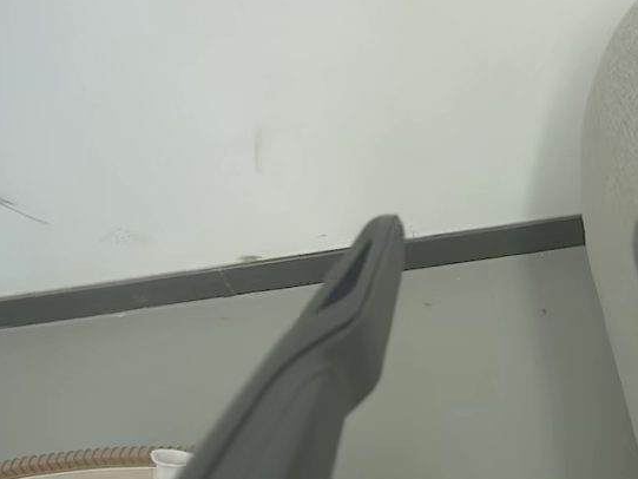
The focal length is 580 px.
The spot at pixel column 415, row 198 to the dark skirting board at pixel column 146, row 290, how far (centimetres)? 34.1 centimetres
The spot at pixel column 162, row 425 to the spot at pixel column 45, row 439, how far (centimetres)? 12.5 centimetres
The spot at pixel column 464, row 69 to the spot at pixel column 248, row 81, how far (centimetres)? 18.1 centimetres
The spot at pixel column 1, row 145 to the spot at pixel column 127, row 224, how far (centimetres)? 12.8 centimetres
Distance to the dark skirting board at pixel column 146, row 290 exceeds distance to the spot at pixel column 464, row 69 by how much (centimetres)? 27.9 centimetres
